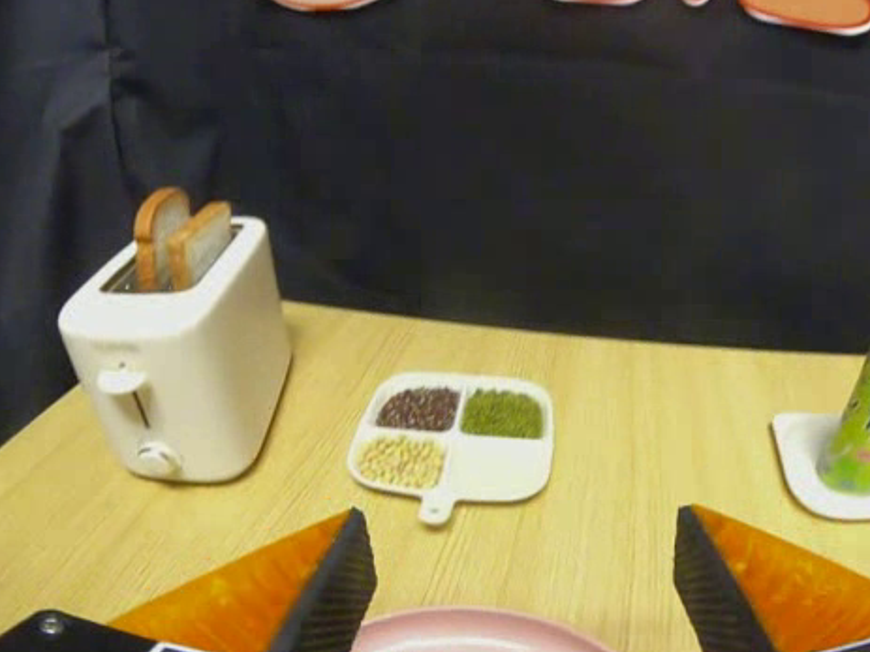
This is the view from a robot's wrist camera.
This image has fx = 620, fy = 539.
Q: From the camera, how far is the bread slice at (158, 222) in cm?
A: 40.5 centimeters.
